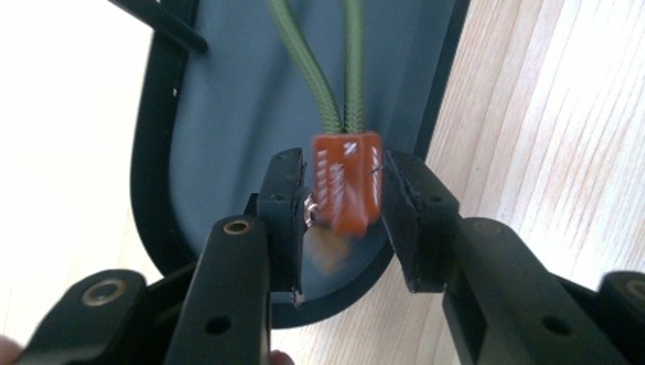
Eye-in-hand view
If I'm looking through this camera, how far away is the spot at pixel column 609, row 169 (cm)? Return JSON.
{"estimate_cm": 18.6}
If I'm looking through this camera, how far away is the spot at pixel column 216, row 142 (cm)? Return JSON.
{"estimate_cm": 20.4}
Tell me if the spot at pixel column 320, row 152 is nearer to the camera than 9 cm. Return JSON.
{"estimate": false}
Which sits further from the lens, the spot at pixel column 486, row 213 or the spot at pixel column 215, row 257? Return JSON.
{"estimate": "spot at pixel column 486, row 213"}
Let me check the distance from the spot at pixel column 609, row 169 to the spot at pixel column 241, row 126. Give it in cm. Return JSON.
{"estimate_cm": 21.5}
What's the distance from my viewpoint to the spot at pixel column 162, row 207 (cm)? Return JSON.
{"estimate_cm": 20.5}
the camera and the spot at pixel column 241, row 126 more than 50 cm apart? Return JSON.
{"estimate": false}
